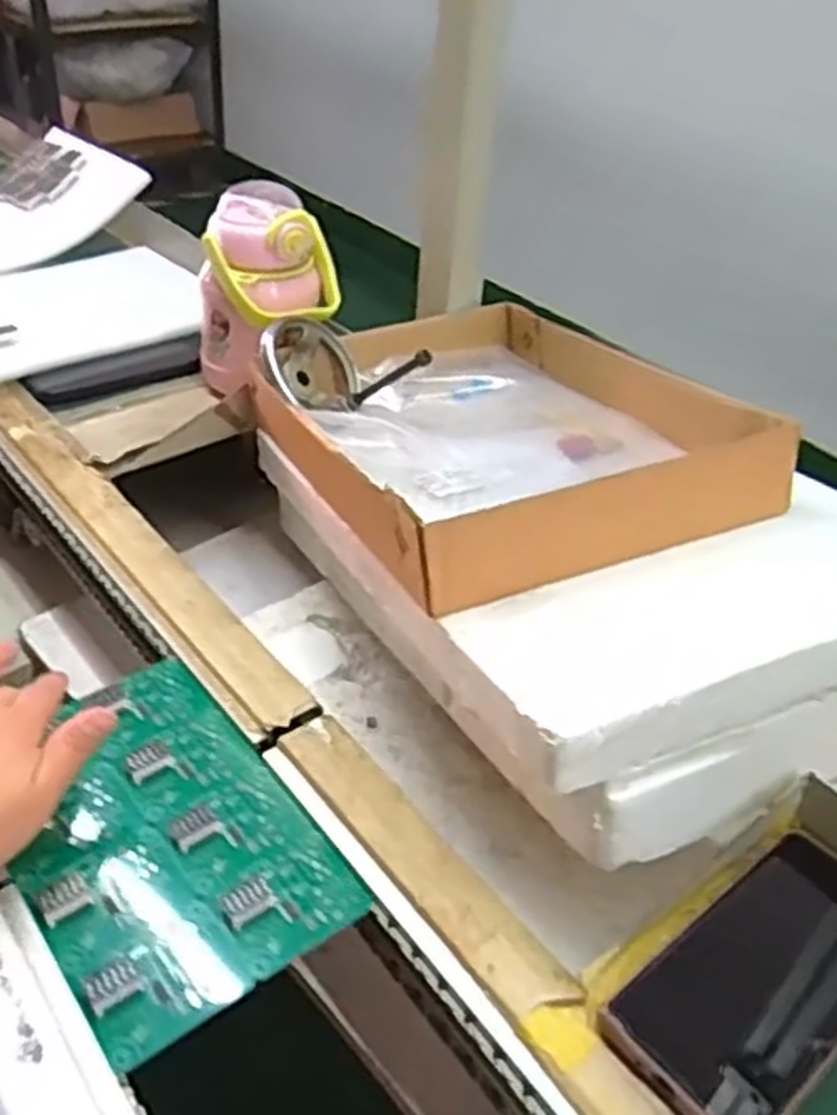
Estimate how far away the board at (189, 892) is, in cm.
49.8
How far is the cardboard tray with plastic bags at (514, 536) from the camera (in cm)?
69.2
